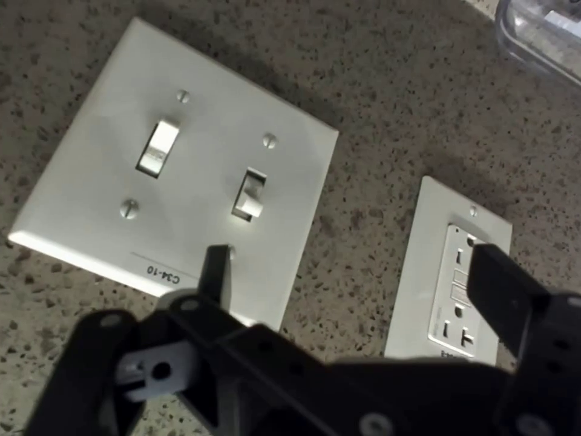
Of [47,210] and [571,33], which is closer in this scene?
[47,210]

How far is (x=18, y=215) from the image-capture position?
0.164 m

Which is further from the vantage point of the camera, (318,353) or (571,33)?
(571,33)

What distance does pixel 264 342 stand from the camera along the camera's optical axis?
0.303 ft

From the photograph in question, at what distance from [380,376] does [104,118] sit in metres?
0.154

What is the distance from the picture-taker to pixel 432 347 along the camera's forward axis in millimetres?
231

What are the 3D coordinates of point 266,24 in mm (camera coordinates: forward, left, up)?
(238, 13, 104)

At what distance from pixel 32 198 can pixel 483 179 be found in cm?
25.1

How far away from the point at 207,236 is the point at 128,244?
0.109 feet

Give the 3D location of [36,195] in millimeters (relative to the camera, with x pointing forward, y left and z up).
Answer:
(167, 98, 9)

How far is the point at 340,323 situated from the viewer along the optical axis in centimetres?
21.6

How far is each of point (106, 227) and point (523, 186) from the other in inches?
10.30

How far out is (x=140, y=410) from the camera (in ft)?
0.361

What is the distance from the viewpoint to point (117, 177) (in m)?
0.181

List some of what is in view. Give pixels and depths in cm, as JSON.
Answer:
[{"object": "white switch plate", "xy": [91, 176], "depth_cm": 17.7}, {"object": "white outlet plate", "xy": [411, 291], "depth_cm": 23.7}]

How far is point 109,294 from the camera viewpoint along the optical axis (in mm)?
173

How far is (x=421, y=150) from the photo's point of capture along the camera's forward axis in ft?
0.878

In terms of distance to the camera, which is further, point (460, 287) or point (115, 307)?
point (460, 287)
